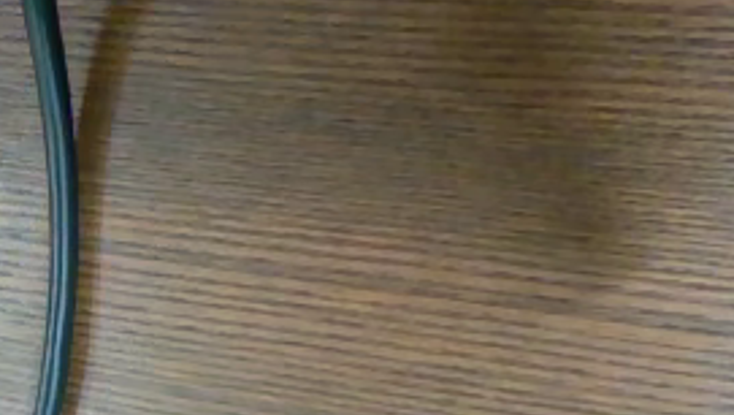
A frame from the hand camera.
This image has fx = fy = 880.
The spot at pixel x=131, y=250: less than 2.8 inches from camera? Return a boolean.
false
What's the range from the camera to the spot at pixel x=58, y=400? I need it in inches.
Depth: 6.3 inches.
depth of the spot at pixel x=6, y=196
I need it in inches.
Maybe 6.0 inches.
What is the distance between the camera and the spot at pixel x=112, y=242? I need it in inches.
5.9 inches or so.
What's the range from the camera to the spot at pixel x=602, y=234? I need it in inches.
It's 5.0 inches away.
